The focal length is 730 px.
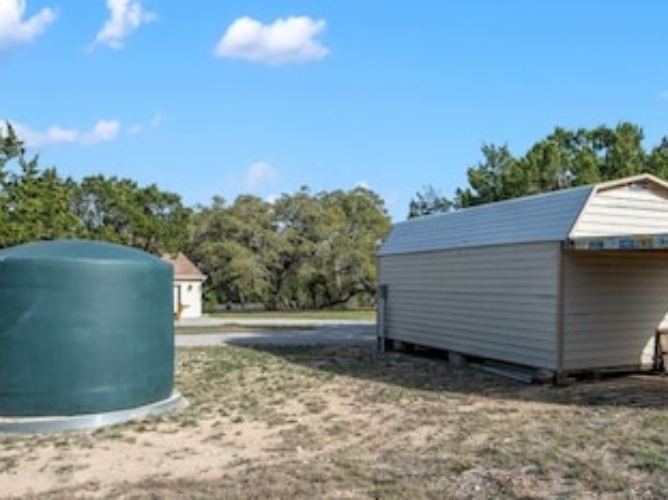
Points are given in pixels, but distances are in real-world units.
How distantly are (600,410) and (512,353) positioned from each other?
10.9ft

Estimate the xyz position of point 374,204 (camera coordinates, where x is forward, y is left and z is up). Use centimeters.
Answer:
(4521, -265, 274)

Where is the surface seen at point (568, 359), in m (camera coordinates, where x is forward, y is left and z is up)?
(10.69, -3.57, -1.67)

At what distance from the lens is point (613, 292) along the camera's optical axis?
11.1m

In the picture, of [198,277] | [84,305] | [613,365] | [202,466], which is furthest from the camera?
[198,277]

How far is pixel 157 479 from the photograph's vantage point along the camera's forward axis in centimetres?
639

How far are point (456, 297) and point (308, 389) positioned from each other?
13.4ft

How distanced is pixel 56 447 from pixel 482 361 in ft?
25.6

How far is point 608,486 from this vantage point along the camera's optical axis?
534cm

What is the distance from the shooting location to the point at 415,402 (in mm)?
9637

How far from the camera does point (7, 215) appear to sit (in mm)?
12433

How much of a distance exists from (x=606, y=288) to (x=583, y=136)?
63.6 feet

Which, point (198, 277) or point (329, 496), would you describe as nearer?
point (329, 496)

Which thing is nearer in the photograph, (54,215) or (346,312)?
(54,215)

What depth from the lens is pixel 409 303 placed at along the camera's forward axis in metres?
15.7

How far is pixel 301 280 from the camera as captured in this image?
42.3m

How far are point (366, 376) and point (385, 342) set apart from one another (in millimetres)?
4459

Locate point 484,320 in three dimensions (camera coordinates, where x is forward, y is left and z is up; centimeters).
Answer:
(1271, -269, -127)

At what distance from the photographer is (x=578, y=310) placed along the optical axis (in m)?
10.8

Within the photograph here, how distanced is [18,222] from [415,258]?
7.49 metres

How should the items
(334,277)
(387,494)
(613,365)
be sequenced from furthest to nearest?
(334,277) > (613,365) > (387,494)

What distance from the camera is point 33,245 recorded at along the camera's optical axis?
9.59 m

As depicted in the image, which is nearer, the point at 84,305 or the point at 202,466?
the point at 202,466
